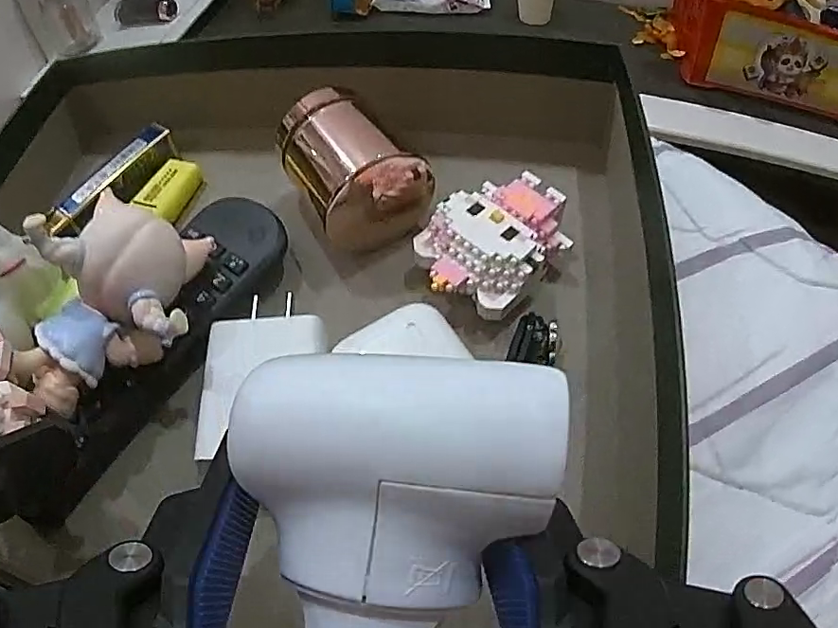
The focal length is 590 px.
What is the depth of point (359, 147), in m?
0.202
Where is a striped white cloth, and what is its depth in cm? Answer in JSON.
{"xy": [820, 487], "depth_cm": 15.0}
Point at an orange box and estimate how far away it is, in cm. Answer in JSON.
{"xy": [773, 55], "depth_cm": 64.1}
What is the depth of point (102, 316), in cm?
18.2
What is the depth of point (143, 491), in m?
0.188
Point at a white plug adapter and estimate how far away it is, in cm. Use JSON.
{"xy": [252, 341], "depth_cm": 18.8}
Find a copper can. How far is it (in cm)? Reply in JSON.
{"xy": [367, 188], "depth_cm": 20.6}
